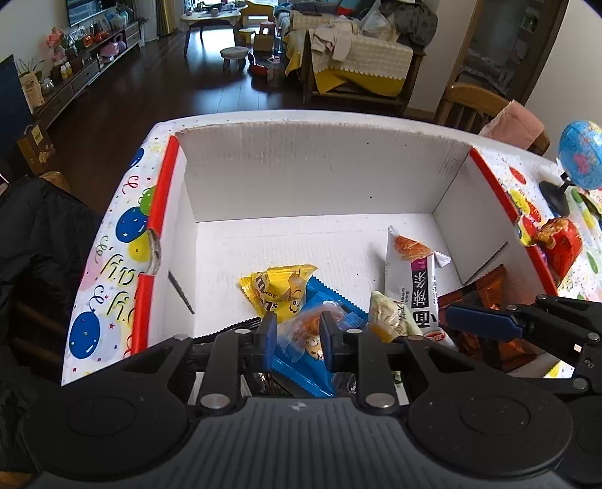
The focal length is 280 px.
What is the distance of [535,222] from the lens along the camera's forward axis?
13.50 inches

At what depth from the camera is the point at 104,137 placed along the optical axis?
4.801ft

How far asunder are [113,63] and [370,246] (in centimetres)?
372.3

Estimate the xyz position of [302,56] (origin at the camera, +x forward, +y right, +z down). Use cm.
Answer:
(151.1, 3.1, -125.7)

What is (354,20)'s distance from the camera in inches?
66.53

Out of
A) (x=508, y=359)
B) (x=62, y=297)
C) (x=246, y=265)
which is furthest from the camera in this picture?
(x=62, y=297)

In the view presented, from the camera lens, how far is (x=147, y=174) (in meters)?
0.301

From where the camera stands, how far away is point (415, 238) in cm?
28.7

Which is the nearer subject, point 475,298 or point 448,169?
point 475,298

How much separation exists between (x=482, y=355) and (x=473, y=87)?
0.815 metres

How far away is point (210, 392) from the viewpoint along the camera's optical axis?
6.2 cm

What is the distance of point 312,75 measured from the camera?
1571 mm

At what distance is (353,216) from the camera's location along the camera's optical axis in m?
0.292

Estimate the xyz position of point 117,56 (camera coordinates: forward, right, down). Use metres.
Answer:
(2.137, -2.056, -2.221)

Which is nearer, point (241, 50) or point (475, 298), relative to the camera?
point (475, 298)

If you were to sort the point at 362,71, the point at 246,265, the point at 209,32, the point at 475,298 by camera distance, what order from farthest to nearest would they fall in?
the point at 209,32
the point at 362,71
the point at 246,265
the point at 475,298

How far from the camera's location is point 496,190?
0.202m

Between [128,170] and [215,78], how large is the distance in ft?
7.390

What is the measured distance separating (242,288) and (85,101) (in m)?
2.848

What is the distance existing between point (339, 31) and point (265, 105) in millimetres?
740

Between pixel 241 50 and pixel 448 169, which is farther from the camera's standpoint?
pixel 241 50

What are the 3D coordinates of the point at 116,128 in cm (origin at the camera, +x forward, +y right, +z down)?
(152.4, -126.1, -84.5)

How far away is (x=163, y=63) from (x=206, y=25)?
62.9 cm
